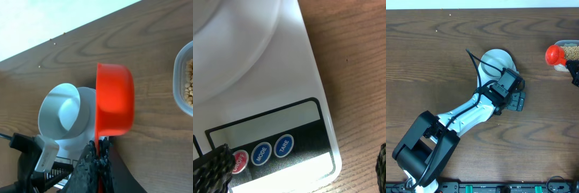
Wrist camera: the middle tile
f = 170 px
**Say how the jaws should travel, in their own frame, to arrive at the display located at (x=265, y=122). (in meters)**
0.024 m left, 0.012 m up, 0.015 m forward

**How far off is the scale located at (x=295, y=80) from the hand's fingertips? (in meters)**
~0.045 m

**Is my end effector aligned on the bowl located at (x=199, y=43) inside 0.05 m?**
nope

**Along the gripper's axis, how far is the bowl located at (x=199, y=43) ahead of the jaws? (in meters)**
~0.012 m

